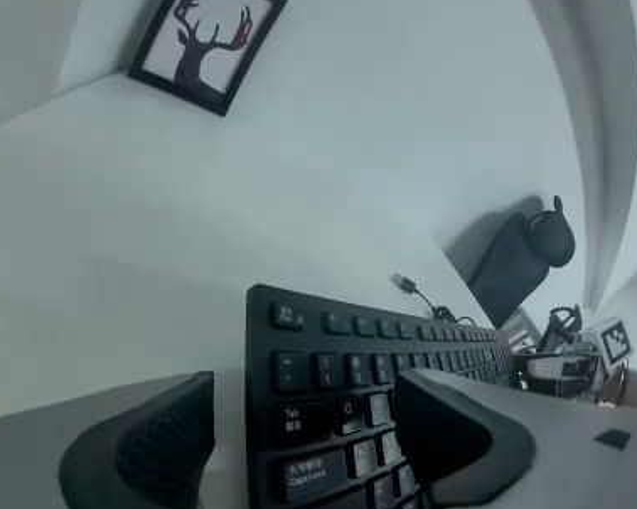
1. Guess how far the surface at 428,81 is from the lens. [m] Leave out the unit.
0.406
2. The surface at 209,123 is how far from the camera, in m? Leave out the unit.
0.298
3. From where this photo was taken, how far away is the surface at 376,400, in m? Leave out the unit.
0.112
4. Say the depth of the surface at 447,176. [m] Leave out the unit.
0.577
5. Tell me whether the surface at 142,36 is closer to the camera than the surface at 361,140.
Yes.
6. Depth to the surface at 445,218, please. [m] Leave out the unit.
0.680
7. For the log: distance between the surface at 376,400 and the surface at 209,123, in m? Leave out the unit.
0.352
